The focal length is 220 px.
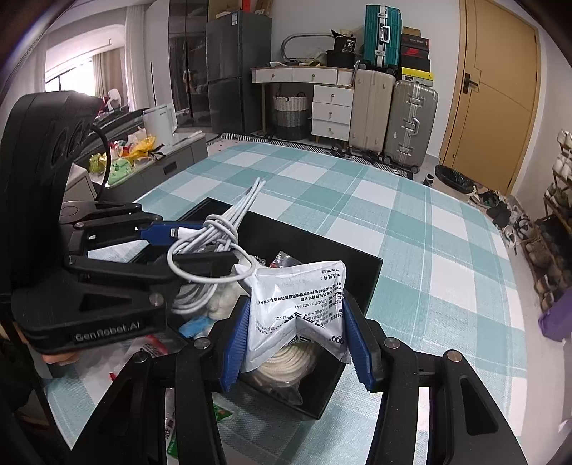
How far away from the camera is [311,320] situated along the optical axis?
0.115m

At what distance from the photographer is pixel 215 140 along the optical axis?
76.23 inches

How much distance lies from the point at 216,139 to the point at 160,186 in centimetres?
196.4

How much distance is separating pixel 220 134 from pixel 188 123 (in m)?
0.902

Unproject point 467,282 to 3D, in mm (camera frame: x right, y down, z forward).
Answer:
(229, 46, 228)

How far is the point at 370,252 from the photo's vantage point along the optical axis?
0.864 ft

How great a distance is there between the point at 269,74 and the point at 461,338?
2.159 meters

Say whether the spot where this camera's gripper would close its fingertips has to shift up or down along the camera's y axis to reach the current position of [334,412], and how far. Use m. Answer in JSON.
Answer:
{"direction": "down", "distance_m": 0.092}

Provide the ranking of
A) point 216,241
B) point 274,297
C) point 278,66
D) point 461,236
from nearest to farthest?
1. point 274,297
2. point 216,241
3. point 461,236
4. point 278,66

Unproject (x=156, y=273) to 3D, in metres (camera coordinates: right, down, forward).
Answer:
(-0.070, 0.013, 0.092)

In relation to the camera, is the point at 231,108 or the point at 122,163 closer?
the point at 122,163

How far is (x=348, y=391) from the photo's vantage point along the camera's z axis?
0.147 m

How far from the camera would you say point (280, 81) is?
1512 mm

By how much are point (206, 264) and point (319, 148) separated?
1.847 m

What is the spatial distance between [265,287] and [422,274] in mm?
202

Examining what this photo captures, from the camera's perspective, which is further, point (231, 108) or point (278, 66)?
point (231, 108)

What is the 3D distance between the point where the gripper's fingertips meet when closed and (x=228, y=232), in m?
0.072

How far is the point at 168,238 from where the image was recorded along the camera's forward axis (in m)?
0.142

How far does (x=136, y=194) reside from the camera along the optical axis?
2.339 feet

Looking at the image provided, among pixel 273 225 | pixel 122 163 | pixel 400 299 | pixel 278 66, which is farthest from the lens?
pixel 278 66

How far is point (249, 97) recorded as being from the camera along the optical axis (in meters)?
1.767

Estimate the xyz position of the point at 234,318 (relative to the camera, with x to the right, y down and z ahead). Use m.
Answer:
(-0.029, 0.033, 0.097)

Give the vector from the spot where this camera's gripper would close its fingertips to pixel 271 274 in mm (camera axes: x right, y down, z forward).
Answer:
(-18, -20, 10)

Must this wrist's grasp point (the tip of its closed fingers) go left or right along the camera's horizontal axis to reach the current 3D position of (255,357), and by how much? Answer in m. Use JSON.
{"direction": "left", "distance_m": 0.024}

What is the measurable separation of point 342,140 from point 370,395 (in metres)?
1.879

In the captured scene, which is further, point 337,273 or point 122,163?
point 122,163

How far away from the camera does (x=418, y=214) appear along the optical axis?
0.331 meters
